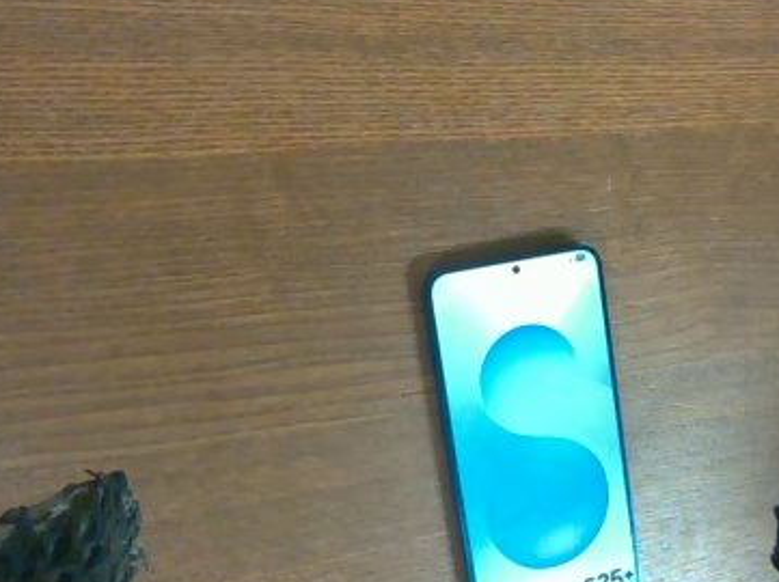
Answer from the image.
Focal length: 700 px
fingertip-to-phone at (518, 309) distance (inches): 7.5
